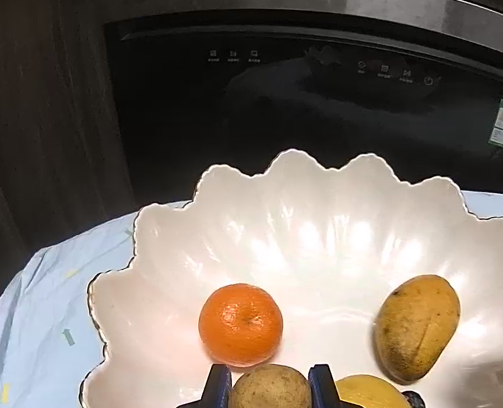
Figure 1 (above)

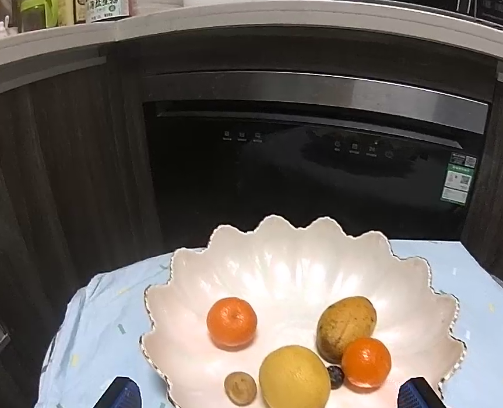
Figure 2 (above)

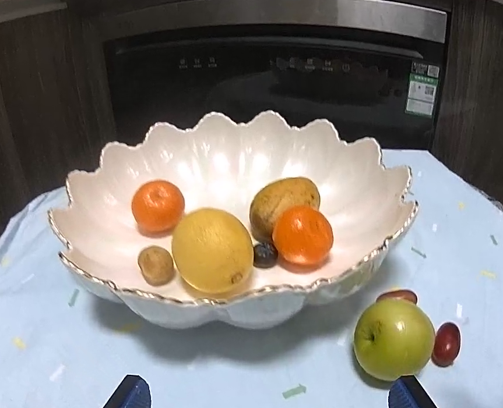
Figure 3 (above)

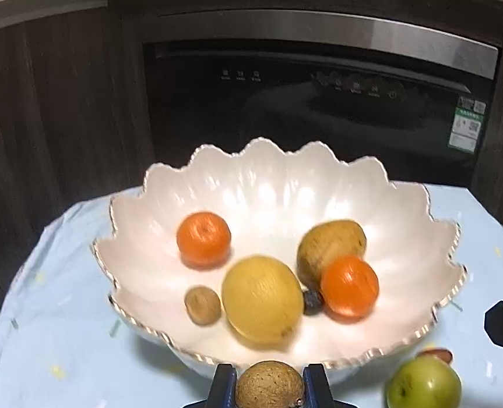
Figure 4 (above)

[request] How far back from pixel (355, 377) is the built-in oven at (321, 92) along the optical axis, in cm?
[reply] 32.2 centimeters
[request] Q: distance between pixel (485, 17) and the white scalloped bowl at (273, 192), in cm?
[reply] 39.7 centimeters
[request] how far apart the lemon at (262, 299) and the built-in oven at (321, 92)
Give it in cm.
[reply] 41.4 centimeters
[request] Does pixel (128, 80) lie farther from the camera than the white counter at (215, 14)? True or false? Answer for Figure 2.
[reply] True
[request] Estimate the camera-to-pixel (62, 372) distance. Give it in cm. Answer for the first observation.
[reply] 18.9 centimeters
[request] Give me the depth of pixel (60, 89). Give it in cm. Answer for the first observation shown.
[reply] 46.2 centimeters
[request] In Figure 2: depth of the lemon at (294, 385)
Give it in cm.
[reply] 23.2 centimeters
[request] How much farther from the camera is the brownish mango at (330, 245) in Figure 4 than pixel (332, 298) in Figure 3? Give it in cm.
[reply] 8.3 centimeters
